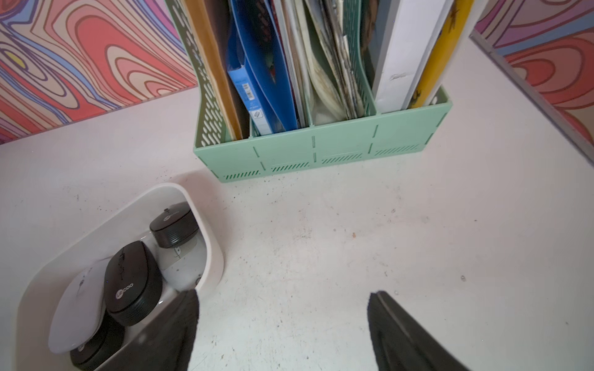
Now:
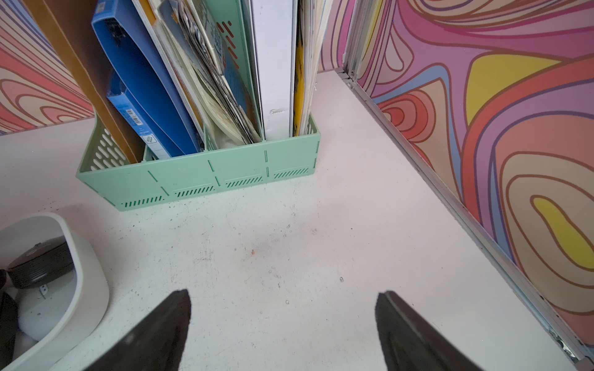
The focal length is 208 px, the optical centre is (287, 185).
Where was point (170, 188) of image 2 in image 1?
[268, 163]
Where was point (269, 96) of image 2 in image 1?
[397, 57]
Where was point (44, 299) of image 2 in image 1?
[179, 258]
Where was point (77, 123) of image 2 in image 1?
[173, 96]
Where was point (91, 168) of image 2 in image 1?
[201, 143]
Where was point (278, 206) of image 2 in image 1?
[379, 188]
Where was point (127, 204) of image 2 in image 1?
[228, 177]
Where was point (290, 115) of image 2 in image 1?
[414, 80]
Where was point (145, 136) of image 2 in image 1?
[253, 111]
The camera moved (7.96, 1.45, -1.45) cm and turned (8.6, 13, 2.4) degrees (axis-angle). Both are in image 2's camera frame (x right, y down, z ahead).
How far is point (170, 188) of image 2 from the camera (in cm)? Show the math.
In image 1: (268, 163)
Lens distortion: small
Corrected for the turn = (268, 163) rotated by (-8.6, -13, -2.4) degrees = (218, 196)
Shift in x = 218 - 170 = 48 px
Pixels from centre = 218 - 287 = -69 px
Depth = (focal length * move right - pixels from centre * move ahead) / shift = (208 * 7.96 - (-69) * (-1.45)) / 48 = (1655.68 - 100.05) / 48 = 1555.63 / 48 = 32.4 cm
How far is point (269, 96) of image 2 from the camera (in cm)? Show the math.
In image 1: (397, 57)
Lens distortion: small, but non-square pixels can throw off triangulation
Depth ~ 27.0 cm
